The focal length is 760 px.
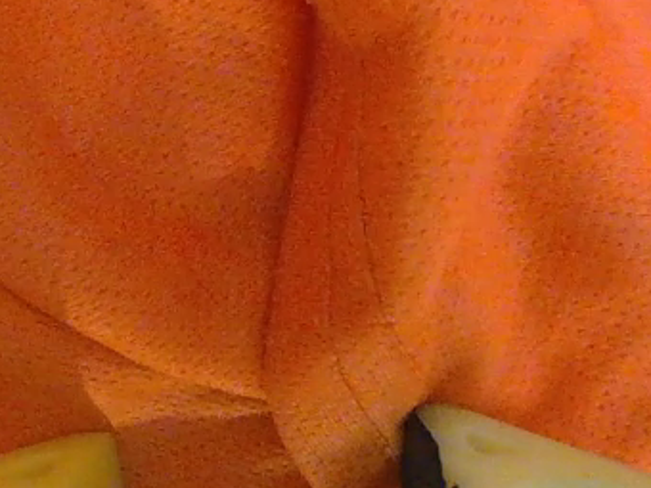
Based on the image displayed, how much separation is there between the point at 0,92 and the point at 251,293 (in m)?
0.037

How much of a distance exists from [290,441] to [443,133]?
4.0 cm

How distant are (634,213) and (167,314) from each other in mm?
59

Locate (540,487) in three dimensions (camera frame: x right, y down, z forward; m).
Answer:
(0.020, 0.023, 0.076)

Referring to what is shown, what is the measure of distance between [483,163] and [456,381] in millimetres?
28

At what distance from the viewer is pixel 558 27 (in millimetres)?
92

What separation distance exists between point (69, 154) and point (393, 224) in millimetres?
37

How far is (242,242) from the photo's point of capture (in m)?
0.091

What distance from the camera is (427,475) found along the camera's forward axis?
0.083 m

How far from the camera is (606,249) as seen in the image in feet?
0.324

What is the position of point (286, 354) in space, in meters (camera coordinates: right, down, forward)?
(-0.005, 0.013, 0.090)

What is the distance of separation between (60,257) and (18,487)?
2.4 centimetres

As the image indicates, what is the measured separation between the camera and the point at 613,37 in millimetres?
104

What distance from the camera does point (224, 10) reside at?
8.3 centimetres

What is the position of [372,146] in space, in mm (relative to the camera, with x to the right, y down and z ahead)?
(5, -11, 85)

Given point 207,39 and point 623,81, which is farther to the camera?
point 623,81

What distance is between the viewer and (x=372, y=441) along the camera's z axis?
0.309 ft

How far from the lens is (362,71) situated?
84 millimetres

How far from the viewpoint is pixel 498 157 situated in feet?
0.304
